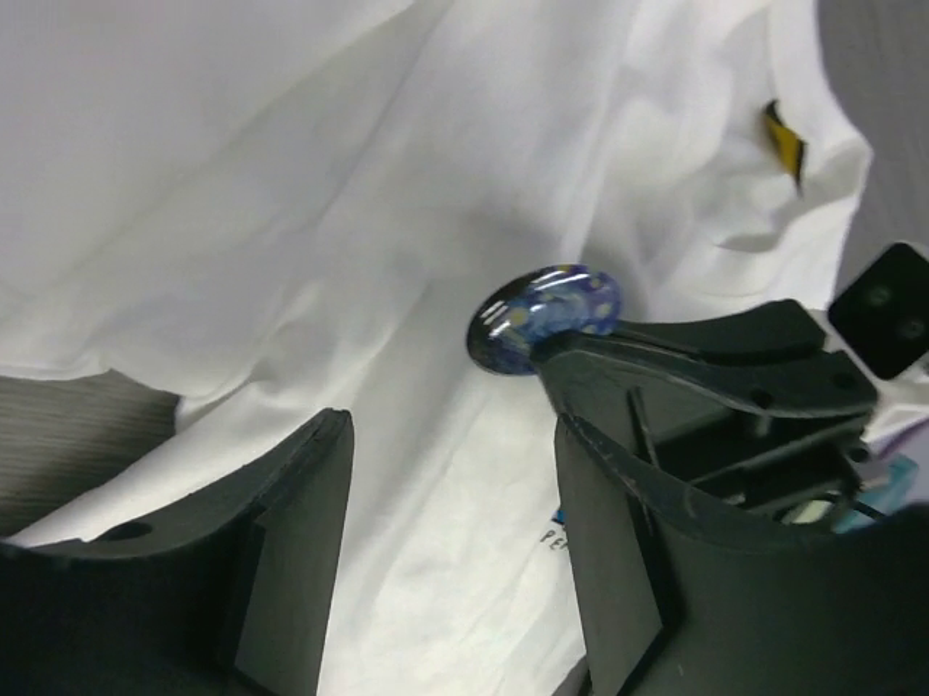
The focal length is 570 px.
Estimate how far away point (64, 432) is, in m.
0.15
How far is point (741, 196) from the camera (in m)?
0.28
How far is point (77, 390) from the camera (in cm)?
14.7
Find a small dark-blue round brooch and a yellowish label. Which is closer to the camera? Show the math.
Small dark-blue round brooch: pixel (545, 316), depth ≈ 15.1 cm
Yellowish label: pixel (784, 142), depth ≈ 27.3 cm
Comparison: 15.1 < 27.3
Closer: small dark-blue round brooch
